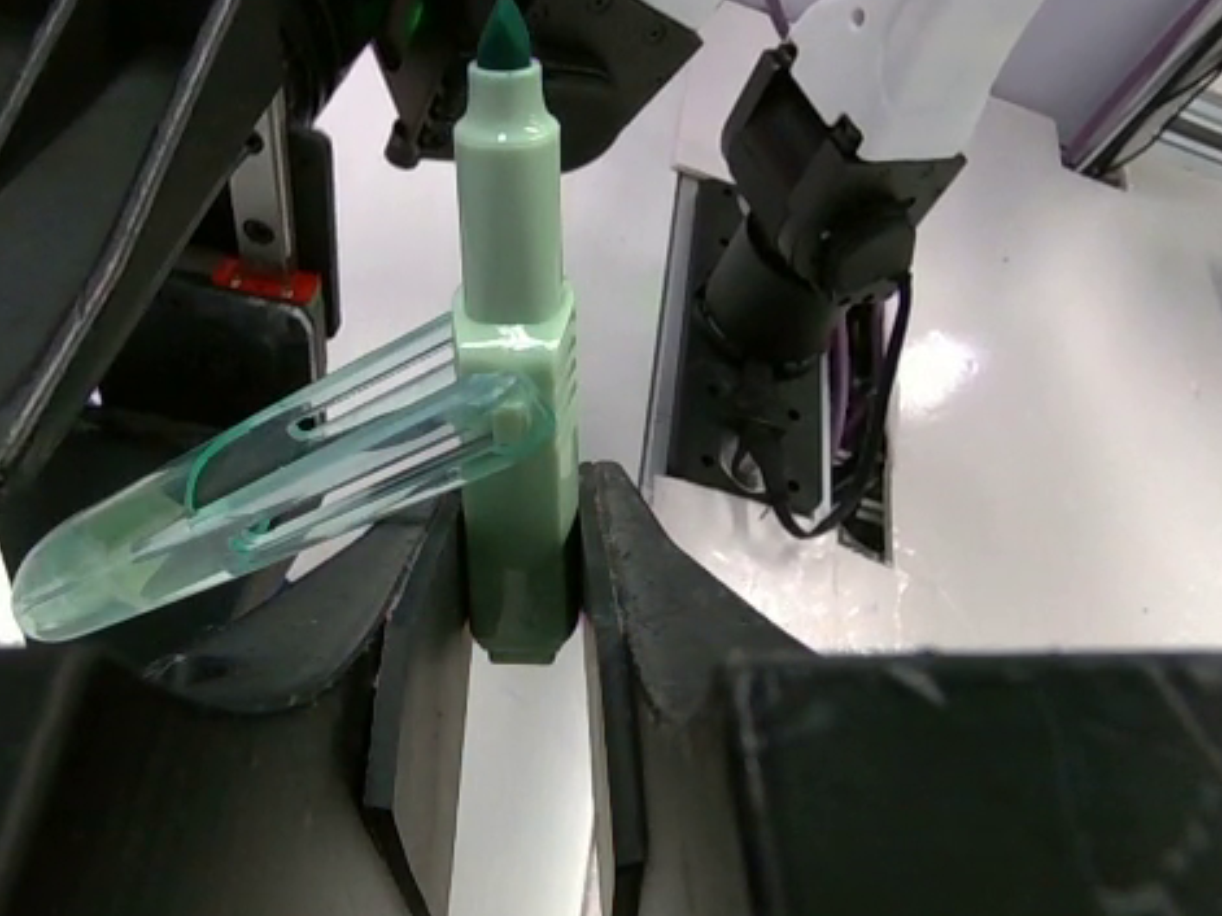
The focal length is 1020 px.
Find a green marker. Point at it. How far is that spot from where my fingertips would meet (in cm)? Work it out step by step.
Where the fingertips would meet: pixel (527, 478), depth: about 14.9 cm
Green marker: pixel (517, 320), depth: about 11.0 cm
Ahead = object depth - fingertip depth = 11.0 - 14.9 = -3.9 cm
Right of the fingertips: about 0.0 cm
Down from the fingertips: about -2.1 cm
Total distance = sqrt(ahead^2 + right^2 + down^2) = sqrt((-3.9)^2 + 0.0^2 + (-2.1)^2) = 4.4 cm
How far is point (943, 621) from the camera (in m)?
0.436
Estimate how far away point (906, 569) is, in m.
0.448
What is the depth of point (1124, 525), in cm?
50.6
